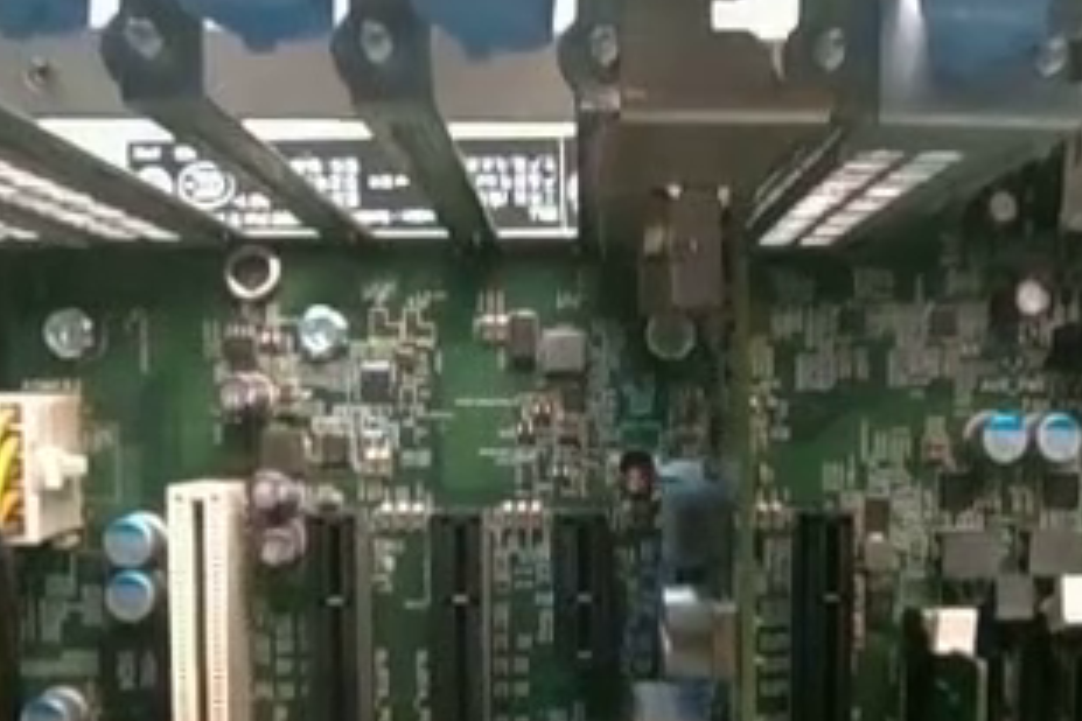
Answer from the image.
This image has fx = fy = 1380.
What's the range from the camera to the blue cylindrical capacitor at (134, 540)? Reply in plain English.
The distance from the camera to the blue cylindrical capacitor at (134, 540) is 0.232 meters.
